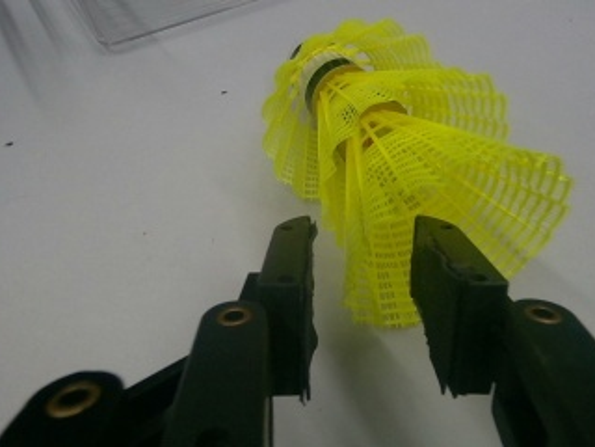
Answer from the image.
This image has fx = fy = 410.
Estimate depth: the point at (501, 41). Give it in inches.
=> 8.6 inches
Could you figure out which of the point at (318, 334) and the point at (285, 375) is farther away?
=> the point at (318, 334)
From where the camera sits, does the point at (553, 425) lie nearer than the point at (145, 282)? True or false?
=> true
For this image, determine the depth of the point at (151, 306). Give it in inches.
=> 5.4 inches
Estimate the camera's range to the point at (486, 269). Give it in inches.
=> 2.8 inches
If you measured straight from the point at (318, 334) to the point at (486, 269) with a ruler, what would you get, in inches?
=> 2.6 inches
